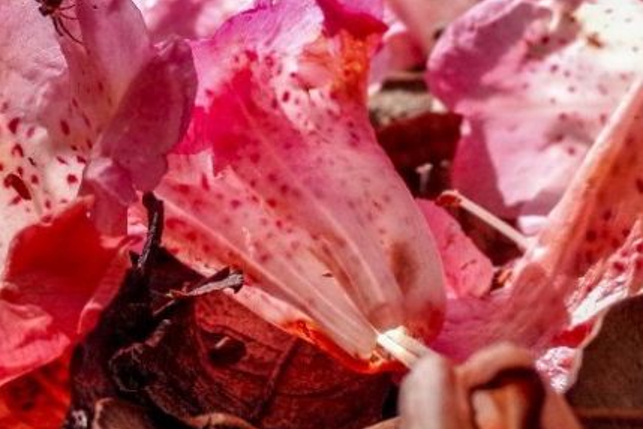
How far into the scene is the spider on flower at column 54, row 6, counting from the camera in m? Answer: 0.220
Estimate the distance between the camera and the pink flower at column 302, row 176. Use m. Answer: 0.236
